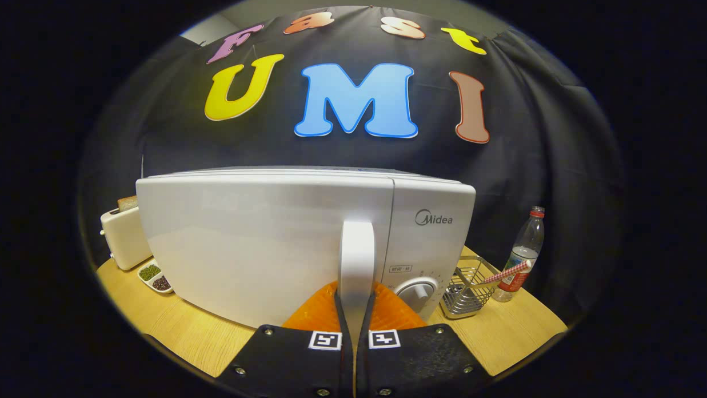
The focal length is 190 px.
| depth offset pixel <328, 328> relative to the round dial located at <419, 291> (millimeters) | -50 |
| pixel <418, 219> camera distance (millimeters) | 119 |
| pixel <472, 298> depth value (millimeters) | 214 |
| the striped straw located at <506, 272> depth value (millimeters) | 171 |
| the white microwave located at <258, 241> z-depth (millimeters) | 119 |
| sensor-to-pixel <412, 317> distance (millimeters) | 79 |
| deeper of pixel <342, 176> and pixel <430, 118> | pixel <430, 118> |
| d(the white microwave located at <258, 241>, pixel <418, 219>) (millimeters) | 114 |
